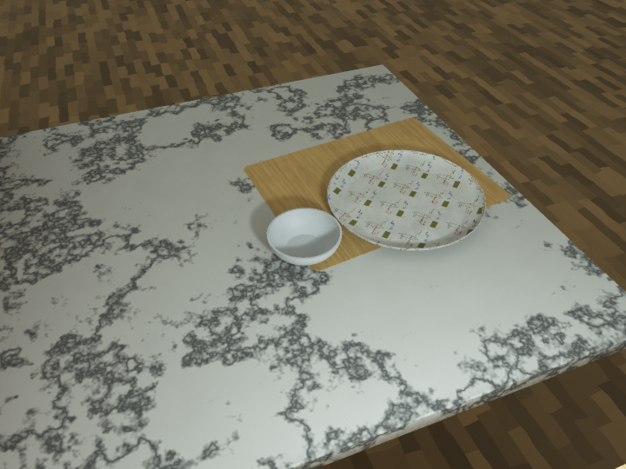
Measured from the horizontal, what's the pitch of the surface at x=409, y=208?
0°.
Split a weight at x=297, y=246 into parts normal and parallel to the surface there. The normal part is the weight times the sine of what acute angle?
90°.
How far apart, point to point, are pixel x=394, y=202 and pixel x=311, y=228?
15.5 centimeters.
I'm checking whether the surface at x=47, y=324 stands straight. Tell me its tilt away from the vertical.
90°.
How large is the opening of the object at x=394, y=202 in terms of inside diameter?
25.8 centimeters.
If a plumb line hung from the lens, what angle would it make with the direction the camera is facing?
47°.
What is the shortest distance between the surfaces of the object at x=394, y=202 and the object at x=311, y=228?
1.7 centimeters.
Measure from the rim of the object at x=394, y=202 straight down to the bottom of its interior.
1.6 centimeters.
